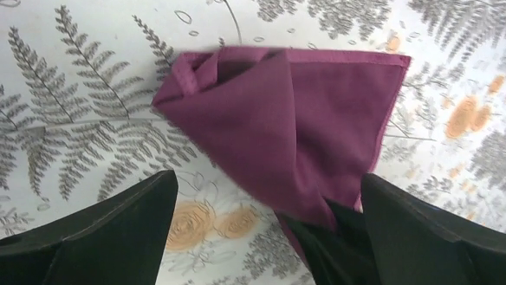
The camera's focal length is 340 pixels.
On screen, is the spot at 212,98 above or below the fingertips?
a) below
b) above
b)
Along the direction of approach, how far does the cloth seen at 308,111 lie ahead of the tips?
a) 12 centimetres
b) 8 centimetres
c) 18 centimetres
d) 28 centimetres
b)
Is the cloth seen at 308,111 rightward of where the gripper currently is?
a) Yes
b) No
a)
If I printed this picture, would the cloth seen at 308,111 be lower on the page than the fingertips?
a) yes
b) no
b)
